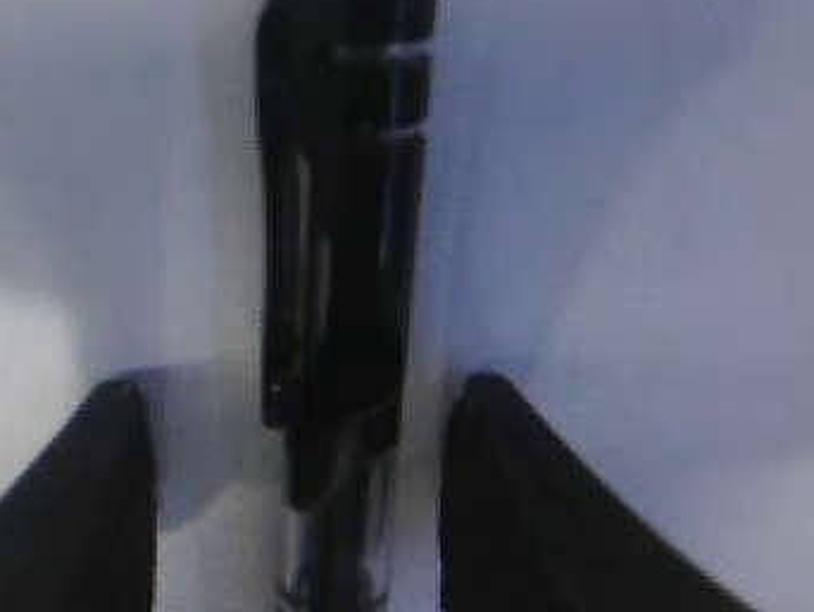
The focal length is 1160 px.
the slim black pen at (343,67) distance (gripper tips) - 39 millimeters.
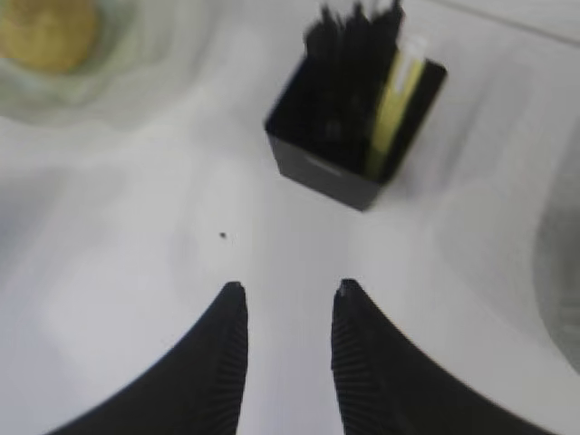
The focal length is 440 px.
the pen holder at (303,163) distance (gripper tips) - 149 millimeters.
